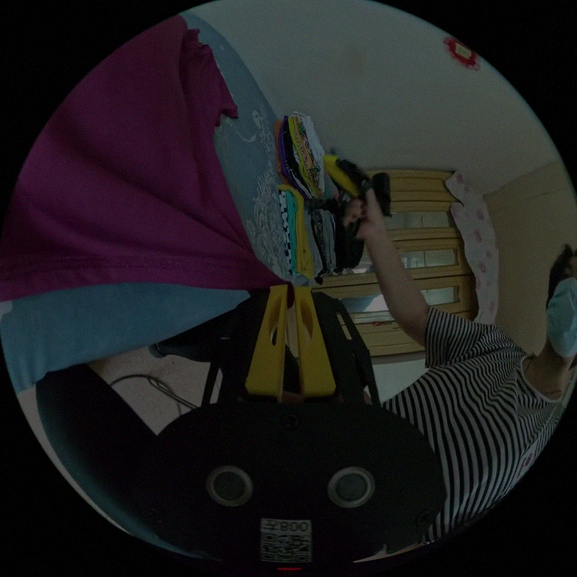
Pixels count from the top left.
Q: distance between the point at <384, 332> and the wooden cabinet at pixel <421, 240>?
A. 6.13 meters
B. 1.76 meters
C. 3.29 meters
B
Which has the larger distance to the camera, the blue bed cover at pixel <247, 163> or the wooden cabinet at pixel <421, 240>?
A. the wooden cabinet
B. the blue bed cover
A
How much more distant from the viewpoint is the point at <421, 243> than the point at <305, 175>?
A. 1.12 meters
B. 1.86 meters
A
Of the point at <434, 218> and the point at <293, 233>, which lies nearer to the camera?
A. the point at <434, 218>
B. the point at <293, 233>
B
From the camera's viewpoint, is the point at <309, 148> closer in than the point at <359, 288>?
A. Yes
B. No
A
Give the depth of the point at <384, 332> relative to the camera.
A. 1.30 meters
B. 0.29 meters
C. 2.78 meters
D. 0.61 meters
C
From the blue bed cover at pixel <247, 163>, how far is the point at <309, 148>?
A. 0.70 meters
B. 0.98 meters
A
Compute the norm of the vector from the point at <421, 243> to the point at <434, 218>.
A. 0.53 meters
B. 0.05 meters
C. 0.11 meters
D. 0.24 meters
A
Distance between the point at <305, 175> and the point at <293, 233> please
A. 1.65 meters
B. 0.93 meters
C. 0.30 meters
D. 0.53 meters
D
